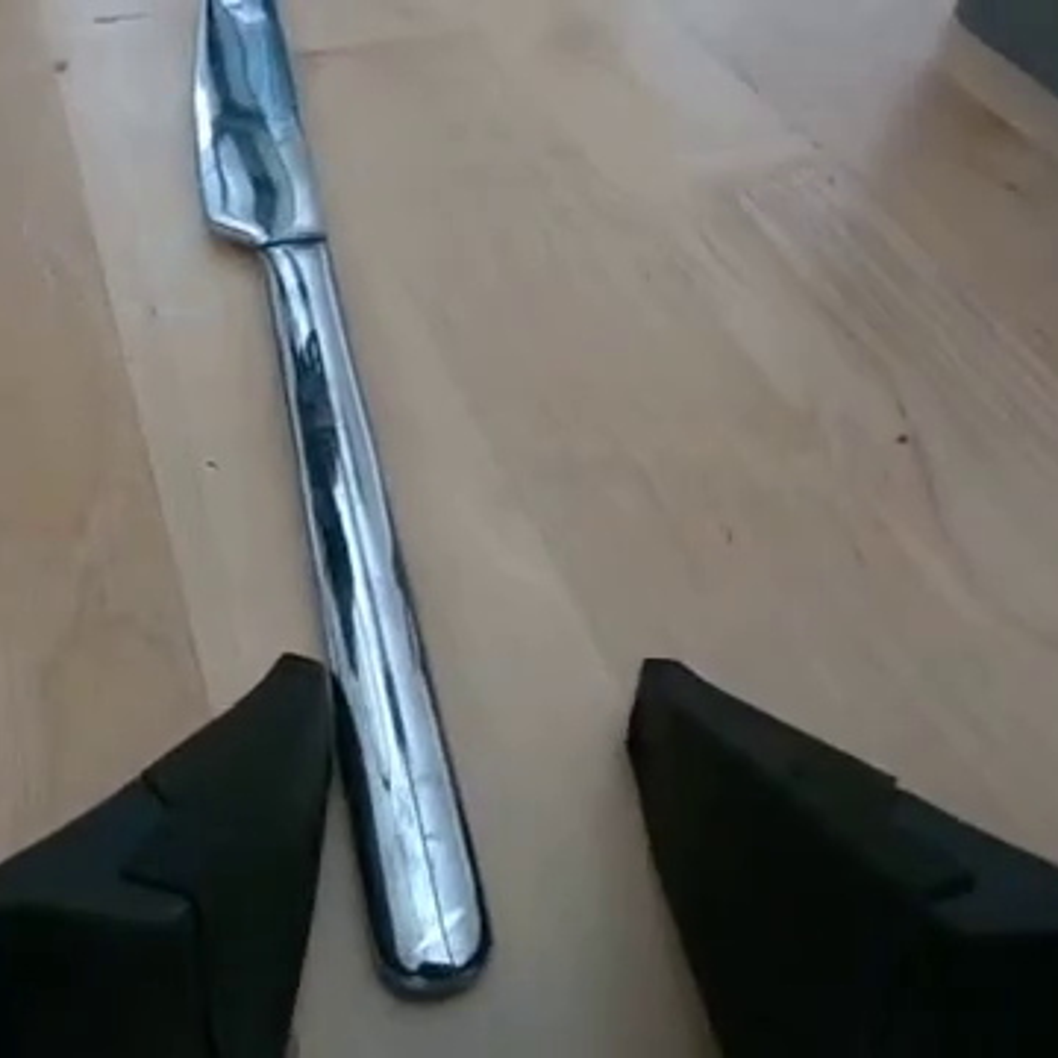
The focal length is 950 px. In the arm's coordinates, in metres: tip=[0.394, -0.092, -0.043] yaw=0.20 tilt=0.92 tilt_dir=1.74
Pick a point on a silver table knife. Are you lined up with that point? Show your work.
Silver table knife: at (254, 151)
Where the gripper would land if lowered vertically: (488, 694)
Offset right in the image ≈ -0.034 m
Offset up in the image ≈ 0.092 m
Image right, in the arm's axes = (cos(yaw), sin(yaw)) = (cos(0.20), sin(0.20)) = (0.980, 0.199)
Image up, in the arm's axes = (-sin(yaw), cos(yaw)) = (-0.199, 0.980)
Move = offset right × image right + offset up × image up = -0.034 × (0.980, 0.199) + 0.092 × (-0.199, 0.980) = (-0.052, 0.083) m
Target = tip + move = (0.394, -0.092) + (-0.052, 0.083) = (0.342, -0.009) m
Length of the move = √((-0.052)² + 0.083²) = 0.098 m
Lined up (within 0.02 m)? 0.098 ≥ 0.02, so no
